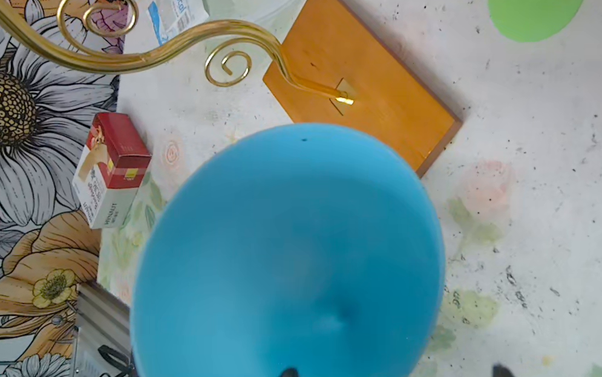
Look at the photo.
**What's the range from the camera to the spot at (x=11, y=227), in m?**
0.734 meters

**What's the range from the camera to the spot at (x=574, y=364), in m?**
0.270 meters

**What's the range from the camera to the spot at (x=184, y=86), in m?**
0.626 meters

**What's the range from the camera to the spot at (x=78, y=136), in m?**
0.757 meters

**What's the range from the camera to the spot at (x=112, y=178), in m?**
0.662 meters

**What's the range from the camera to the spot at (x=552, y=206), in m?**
0.276 meters

